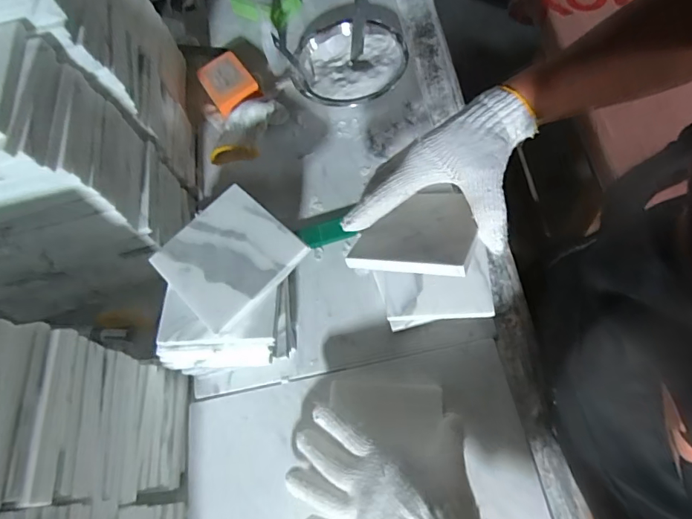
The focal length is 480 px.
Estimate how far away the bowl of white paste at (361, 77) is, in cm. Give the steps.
Edges: (296, 58), (408, 58)
Real size ≈ 14.9 cm
Size in the image = 408 − 296 = 112 px
Depth = focal length × real size / size in the image = 480 × 14.9 / 112 = 63.9 cm
